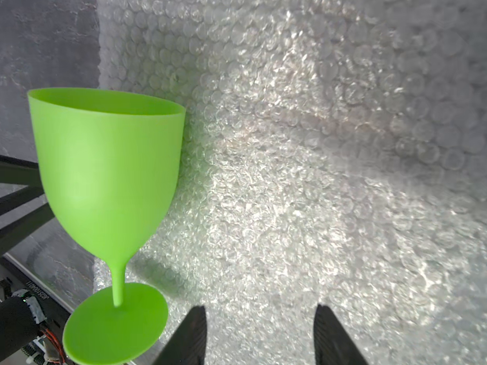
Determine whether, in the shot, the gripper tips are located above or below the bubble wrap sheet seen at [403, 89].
Below.

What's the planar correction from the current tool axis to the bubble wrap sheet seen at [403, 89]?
Right 7.2 centimeters / up 6.4 centimeters.

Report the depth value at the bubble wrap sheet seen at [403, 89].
About 13.4 centimeters.

